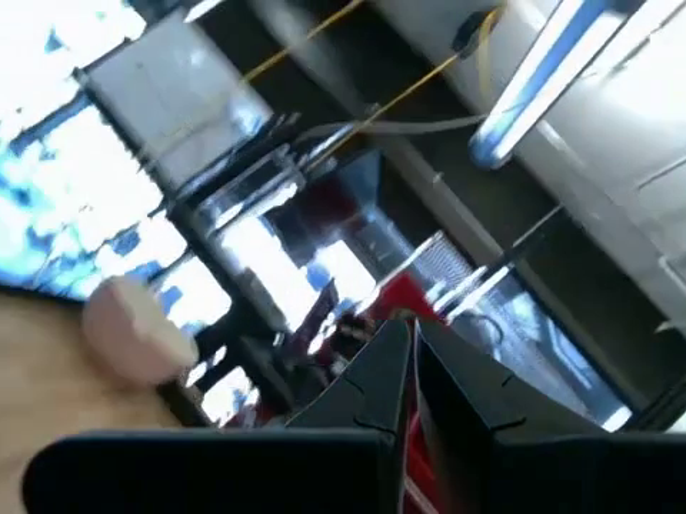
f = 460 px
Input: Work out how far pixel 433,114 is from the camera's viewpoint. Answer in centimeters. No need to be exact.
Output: About 301 centimeters.
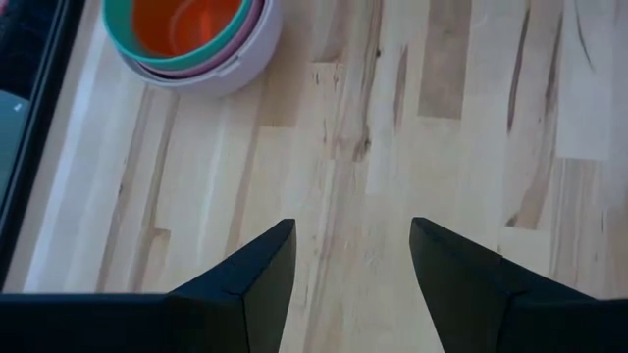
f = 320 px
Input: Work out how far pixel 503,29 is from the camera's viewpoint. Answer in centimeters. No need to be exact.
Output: About 33 centimeters.
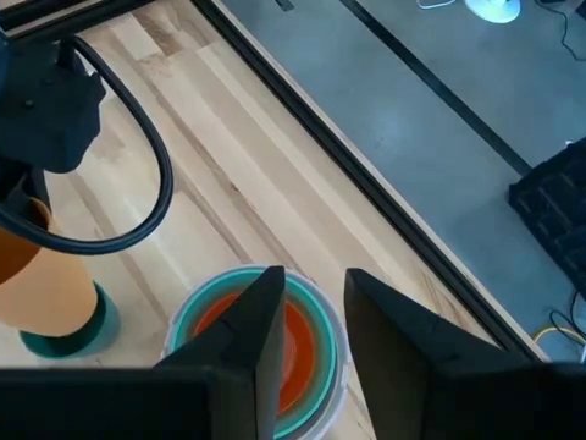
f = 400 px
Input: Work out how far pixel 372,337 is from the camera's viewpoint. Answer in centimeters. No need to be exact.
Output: About 8 centimeters.
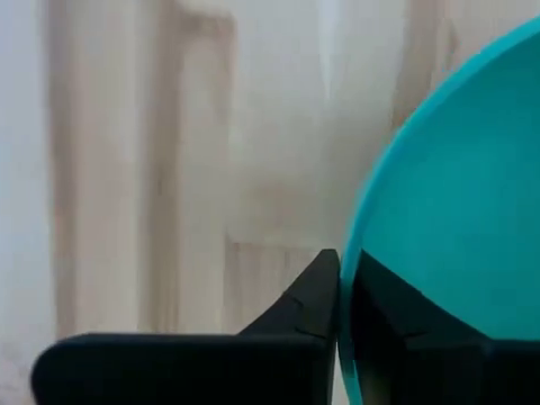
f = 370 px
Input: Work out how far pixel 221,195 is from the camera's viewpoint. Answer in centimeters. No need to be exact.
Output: About 18 centimeters.
